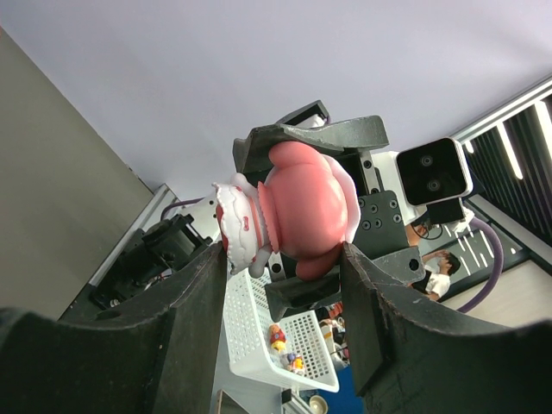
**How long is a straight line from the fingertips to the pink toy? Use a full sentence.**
From the fingertips, the distance to the pink toy comes to 2.3 cm.

